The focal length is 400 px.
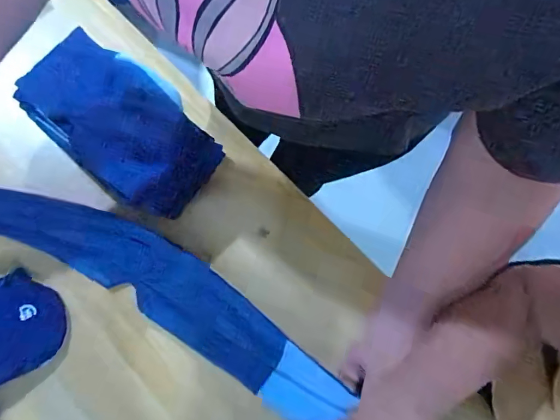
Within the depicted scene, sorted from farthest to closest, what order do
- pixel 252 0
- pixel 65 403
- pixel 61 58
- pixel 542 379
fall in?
pixel 65 403 → pixel 61 58 → pixel 542 379 → pixel 252 0

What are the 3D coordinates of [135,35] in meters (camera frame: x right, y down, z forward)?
(-0.257, -0.311, 0.653)

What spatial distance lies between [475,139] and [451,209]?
6.5 centimetres

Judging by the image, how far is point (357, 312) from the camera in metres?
0.641

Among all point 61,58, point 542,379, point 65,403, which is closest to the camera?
point 542,379

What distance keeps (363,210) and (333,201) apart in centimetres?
4.9

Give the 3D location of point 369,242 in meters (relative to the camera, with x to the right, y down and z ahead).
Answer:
(0.134, 0.046, 0.647)

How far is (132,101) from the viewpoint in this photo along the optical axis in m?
0.547

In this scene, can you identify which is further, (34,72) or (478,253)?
(34,72)

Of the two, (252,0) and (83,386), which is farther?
(83,386)

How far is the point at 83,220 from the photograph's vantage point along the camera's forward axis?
0.554 m

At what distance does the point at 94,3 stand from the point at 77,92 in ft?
0.649

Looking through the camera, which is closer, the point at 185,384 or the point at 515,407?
the point at 515,407

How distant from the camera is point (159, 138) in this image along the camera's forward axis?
0.570 meters

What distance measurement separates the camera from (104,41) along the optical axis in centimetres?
62.3

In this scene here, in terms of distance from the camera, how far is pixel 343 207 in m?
0.666

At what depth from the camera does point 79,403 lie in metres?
0.605

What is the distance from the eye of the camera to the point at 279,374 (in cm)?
53.8

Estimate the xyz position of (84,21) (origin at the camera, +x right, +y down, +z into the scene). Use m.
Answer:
(-0.323, -0.312, 0.595)

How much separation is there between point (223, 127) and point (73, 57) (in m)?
0.253

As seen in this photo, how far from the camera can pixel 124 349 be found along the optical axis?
559mm

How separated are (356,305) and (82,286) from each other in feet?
1.329
